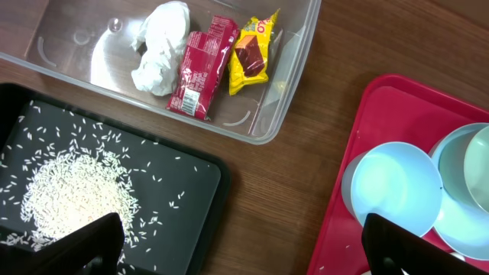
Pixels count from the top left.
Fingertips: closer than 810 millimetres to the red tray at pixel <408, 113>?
yes
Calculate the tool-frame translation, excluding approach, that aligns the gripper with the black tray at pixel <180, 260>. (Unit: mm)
Just 77 millimetres to the left and 192 millimetres down.
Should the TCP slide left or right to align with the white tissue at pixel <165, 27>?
I'd say left.
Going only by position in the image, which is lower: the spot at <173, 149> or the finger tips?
In the image, the finger tips appear lower than the spot at <173, 149>.
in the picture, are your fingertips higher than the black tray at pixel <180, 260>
Yes.
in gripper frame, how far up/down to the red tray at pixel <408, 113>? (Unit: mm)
For the arm to point straight at the red tray at pixel <408, 113>, its up/down shift in the tool frame is 50 millimetres down.
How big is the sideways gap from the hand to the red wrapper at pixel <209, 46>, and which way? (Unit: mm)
Roughly 38 millimetres to the left.
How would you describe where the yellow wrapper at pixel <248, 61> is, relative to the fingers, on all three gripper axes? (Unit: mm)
The fingertips need to go 4 millimetres to the right, 26 millimetres up and 223 millimetres forward.
